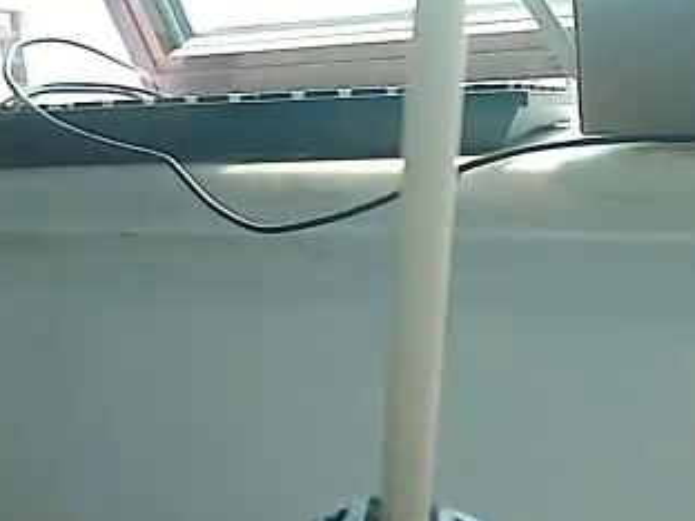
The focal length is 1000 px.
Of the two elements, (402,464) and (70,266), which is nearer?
(402,464)

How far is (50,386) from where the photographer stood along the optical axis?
0.532 meters

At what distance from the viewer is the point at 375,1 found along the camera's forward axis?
2.757ft

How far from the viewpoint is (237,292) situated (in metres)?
0.459

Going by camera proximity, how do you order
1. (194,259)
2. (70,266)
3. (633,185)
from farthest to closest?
1. (70,266)
2. (194,259)
3. (633,185)

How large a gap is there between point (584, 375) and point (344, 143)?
0.129 m

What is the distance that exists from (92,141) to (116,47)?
1.676 ft

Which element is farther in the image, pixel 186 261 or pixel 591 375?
pixel 186 261

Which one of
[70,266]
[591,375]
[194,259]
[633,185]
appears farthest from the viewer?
[70,266]

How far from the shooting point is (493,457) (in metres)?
0.409

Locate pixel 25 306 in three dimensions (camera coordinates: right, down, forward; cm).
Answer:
(-16.0, 2.4, 52.7)

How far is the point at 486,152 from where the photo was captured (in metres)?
0.372

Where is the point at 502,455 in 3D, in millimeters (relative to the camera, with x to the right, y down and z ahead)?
(63, 80, 406)

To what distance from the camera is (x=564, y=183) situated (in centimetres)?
33.8

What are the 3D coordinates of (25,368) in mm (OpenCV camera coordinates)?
(-164, 56, 537)

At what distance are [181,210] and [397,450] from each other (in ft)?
1.010

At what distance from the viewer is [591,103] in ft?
1.119

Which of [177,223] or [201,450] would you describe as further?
[201,450]

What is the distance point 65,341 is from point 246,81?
0.437 meters

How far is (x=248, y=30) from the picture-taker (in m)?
0.911

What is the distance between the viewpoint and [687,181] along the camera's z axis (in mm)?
317

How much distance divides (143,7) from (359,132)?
56.6 centimetres

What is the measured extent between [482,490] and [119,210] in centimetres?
19.3
